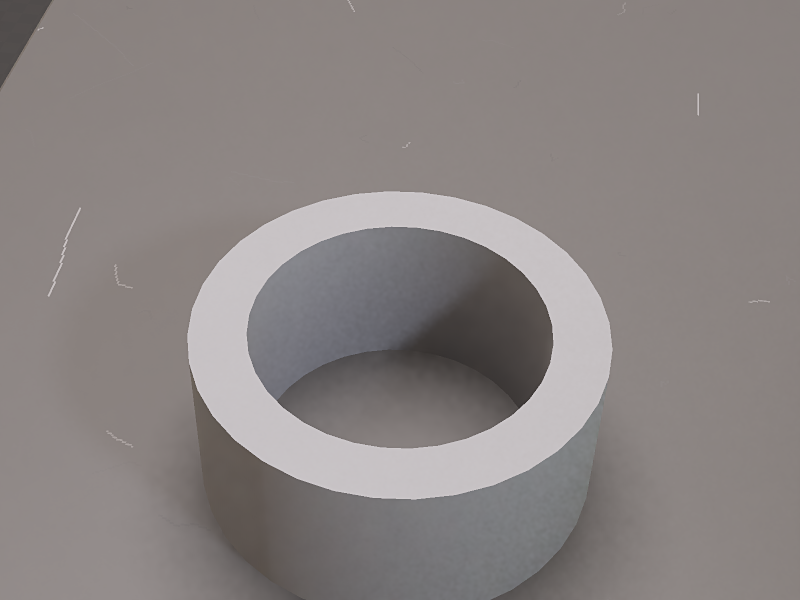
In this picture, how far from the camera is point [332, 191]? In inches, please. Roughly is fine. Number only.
18
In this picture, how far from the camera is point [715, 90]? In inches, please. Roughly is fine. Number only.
20
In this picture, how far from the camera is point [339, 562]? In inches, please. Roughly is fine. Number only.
13
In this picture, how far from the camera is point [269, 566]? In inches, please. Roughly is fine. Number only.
14
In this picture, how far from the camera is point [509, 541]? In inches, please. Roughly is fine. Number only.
13
